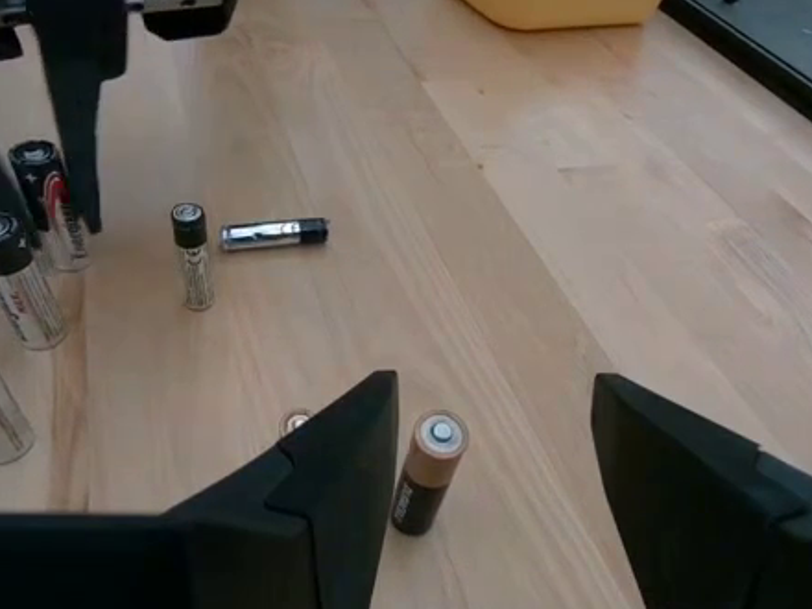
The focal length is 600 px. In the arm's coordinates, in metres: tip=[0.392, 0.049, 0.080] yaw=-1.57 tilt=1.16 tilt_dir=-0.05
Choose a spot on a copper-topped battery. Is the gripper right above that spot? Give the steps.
Copper-topped battery: pixel (425, 473)
Where the gripper would land: (439, 576)
Error right in the image ≈ -0.008 m
Error up in the image ≈ 0.011 m
Image right, in the arm's axes = (cos(yaw), sin(yaw)) = (cos(-1.57), sin(-1.57)) = (0.001, -1.000)
Image up, in the arm's axes = (-sin(yaw), cos(yaw)) = (1.000, 0.001)
Move = error right × image right + error up × image up = -0.008 × (0.001, -1.000) + 0.011 × (1.000, 0.001) = (0.011, 0.008) m
Target = tip + move = (0.392, 0.049) + (0.011, 0.008) = (0.403, 0.057) m
Length of the move = √(0.011² + 0.008²) = 0.014 m
Lined up (within 0.02 m)? 0.014 < 0.02, so yes
